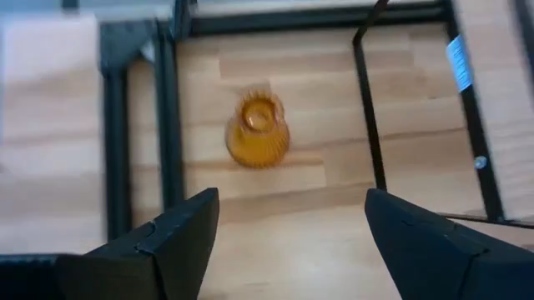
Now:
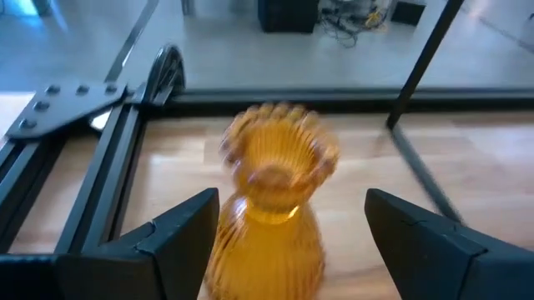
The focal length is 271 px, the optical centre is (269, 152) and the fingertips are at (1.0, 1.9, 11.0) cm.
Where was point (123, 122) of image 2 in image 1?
[164, 52]
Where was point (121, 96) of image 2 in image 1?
[156, 30]
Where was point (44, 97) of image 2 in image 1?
[107, 37]
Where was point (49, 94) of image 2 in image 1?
[109, 34]
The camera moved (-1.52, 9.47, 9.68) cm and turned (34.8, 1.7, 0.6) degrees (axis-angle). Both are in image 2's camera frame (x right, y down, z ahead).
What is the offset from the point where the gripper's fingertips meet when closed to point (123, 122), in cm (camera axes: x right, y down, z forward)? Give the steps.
Match in image 1: (164, 52)
Lens distortion: small
Corrected for the turn = (164, 52) rotated by (-34.8, -1.7, -0.6) degrees = (158, 223)
Shift in y = 223 - 122 = 101 px
Pixels from centre = 223 - 152 = 71 px
Depth = (focal length × move down - pixels from centre × move ahead) / shift = (271 × 9.47 - 71 × 9.68) / 101 = (2566.37 - 687.28) / 101 = 1879.09 / 101 = 18.6 cm
Right of the camera = (x - centre x) × depth / focal length = (123 - 269) × 18.6 / 271 = -10.0 cm
Down from the camera = (y - centre y) × depth / focal length = (122 - 152) × 18.6 / 271 = -2.1 cm
Offset = (right, down, depth) - fingertips = (-10.0, -2.1, 18.6) - (1.0, 1.9, 11.0) = (-11.0, -4.0, 7.6) cm
If I closed now, would that point be between the fingertips? no
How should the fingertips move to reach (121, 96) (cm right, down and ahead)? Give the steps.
Match in image 1: (156, 30)
Lens distortion: small
Corrected for the turn = (156, 30) rotated by (-34.8, -1.7, -0.6) degrees = (154, 203)
Shift in y = 203 - 96 = 107 px
Pixels from centre = 203 - 152 = 51 px
Depth = (focal length × move down - pixels from centre × move ahead) / shift = (271 × 9.47 - 51 × 9.68) / 107 = (2566.37 - 493.68) / 107 = 2072.69 / 107 = 19.4 cm
Right of the camera = (x - centre x) × depth / focal length = (121 - 269) × 19.4 / 271 = -10.6 cm
Down from the camera = (y - centre y) × depth / focal length = (96 - 152) × 19.4 / 271 = -4.0 cm
Offset = (right, down, depth) - fingertips = (-10.6, -4.0, 19.4) - (1.0, 1.9, 11.0) = (-11.6, -5.9, 8.4) cm
If I closed now, would that point be between the fingertips? no
